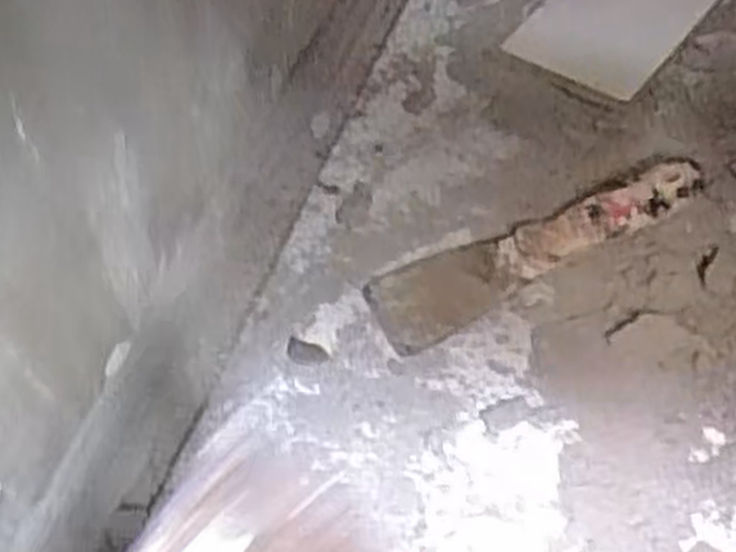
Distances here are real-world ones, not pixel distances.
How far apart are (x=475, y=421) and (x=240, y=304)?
0.131 metres

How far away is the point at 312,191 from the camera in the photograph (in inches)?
21.19

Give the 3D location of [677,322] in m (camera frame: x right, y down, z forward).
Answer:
(0.152, 0.023, 0.483)

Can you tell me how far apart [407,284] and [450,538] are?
0.135m

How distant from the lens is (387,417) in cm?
46.7

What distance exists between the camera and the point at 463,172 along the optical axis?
0.553 m

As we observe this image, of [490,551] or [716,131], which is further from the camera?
[716,131]

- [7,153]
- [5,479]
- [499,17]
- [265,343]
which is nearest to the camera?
[7,153]

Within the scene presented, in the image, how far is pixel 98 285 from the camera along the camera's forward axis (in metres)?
0.326

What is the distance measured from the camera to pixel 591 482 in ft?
1.483

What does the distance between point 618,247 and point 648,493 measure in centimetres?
13.0

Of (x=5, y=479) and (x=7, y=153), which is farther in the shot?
(x=5, y=479)

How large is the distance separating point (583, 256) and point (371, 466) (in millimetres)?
158

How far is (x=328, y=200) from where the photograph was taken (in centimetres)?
53.8

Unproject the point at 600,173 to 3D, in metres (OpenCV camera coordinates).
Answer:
(0.128, -0.056, 0.542)

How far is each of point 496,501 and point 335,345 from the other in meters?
0.109

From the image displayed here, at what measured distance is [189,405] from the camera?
46.2 centimetres

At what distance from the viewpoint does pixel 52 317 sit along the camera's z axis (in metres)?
0.303

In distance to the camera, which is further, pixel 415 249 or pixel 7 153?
pixel 415 249

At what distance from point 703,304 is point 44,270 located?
13.00 inches

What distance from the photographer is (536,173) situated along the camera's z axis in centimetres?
54.5

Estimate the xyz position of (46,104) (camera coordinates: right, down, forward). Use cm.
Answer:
(-8.6, -4.6, 25.4)

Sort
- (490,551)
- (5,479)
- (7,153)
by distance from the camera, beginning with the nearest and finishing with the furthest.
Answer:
(7,153)
(5,479)
(490,551)
